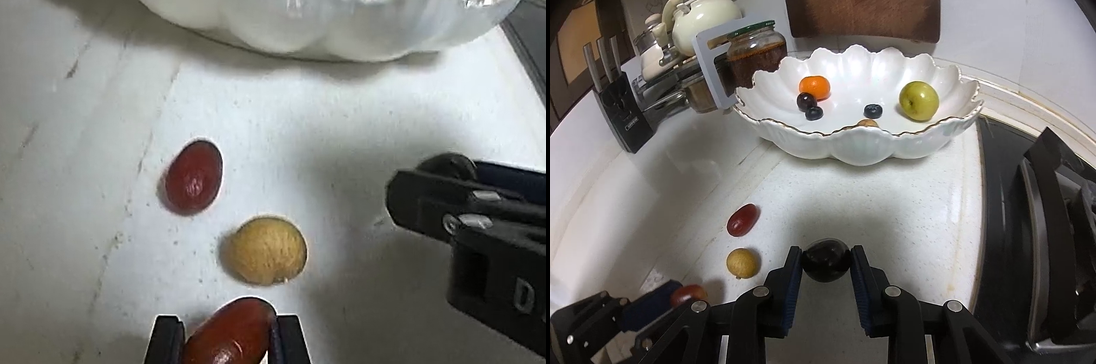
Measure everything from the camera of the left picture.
the dark red fruit located at (195, 177) aperture needed ... 0.028 m
the red oblong fruit located at (223, 363)/the tan longan located at (267, 250) closer to camera ... the red oblong fruit
the tan longan located at (267, 250) real width ... 0.027 m
Distance (the red oblong fruit located at (223, 363), the dark red fruit located at (195, 177)) ... 0.082 m
the dark red fruit located at (195, 177) distance from viewpoint ... 0.183 m
